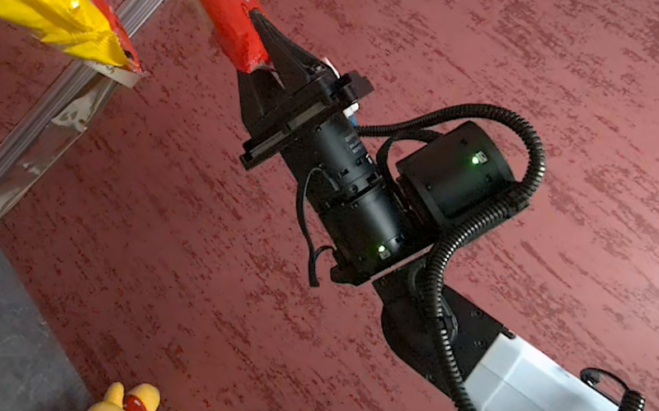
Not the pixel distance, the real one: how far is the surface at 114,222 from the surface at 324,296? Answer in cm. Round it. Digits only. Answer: 32
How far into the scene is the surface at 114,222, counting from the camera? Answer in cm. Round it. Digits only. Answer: 81
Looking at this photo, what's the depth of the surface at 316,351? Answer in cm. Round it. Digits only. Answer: 78
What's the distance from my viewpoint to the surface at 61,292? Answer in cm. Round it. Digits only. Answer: 80
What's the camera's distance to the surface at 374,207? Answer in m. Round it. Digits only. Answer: 0.44
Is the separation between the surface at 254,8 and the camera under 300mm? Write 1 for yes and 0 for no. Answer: 0
